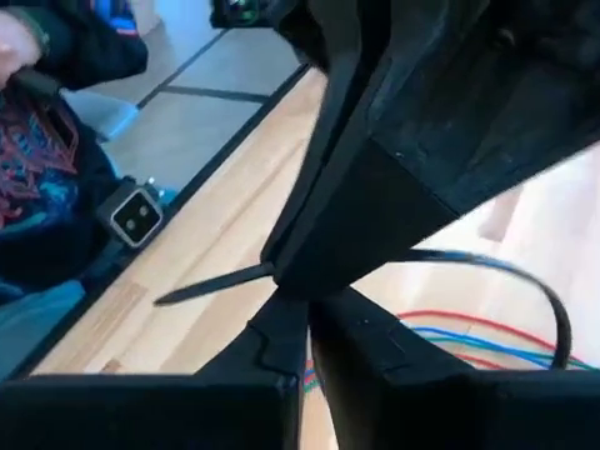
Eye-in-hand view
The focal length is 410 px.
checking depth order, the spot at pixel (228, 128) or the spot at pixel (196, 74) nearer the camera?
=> spot at pixel (228, 128)
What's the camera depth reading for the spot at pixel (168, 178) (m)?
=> 1.9
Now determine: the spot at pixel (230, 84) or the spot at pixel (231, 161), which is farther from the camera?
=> spot at pixel (230, 84)
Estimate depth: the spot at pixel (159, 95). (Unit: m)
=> 2.5
